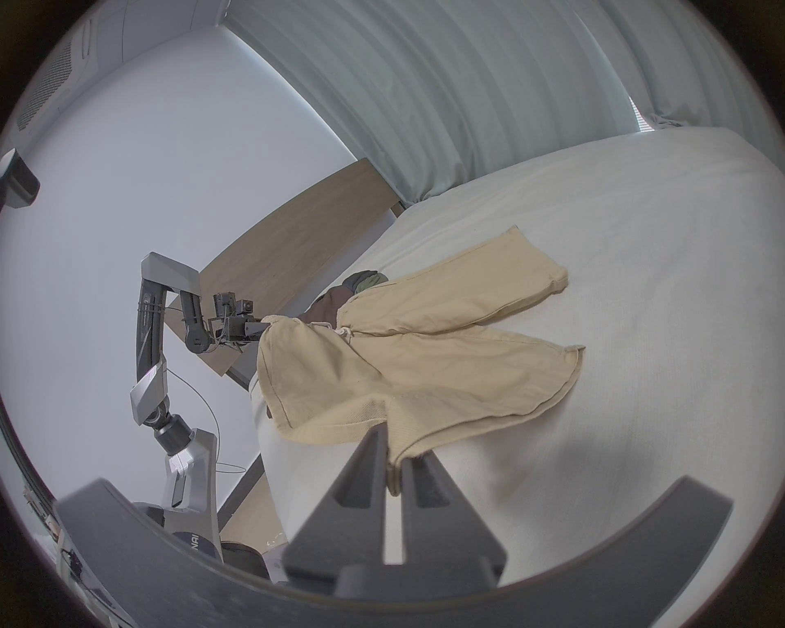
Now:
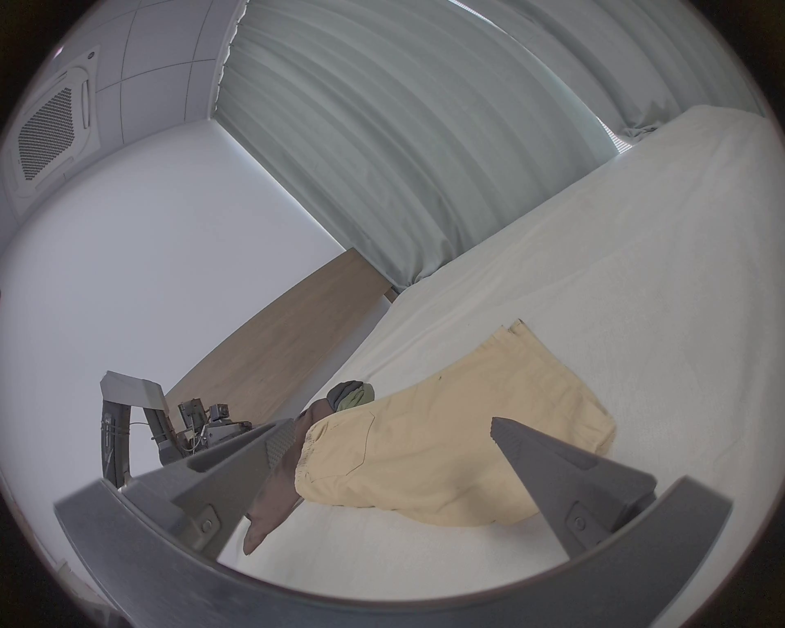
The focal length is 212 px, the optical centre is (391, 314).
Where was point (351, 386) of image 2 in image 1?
[367, 274]
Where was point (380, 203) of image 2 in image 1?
[400, 117]
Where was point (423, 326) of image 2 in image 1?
[432, 231]
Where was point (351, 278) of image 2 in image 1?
[361, 187]
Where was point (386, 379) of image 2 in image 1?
[398, 268]
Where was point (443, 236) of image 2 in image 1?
[458, 160]
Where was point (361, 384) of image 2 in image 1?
[375, 272]
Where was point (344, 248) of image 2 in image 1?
[356, 157]
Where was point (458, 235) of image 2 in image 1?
[473, 161]
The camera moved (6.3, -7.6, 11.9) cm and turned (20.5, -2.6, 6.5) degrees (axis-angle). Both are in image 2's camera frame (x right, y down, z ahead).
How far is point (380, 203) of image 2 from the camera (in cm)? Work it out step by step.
In image 1: (400, 117)
Lens distortion: too large to triangulate
Depth by eye ≈ 115.3 cm
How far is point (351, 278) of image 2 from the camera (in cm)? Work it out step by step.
In image 1: (361, 187)
Lens distortion: too large to triangulate
Depth by eye ≈ 133.1 cm
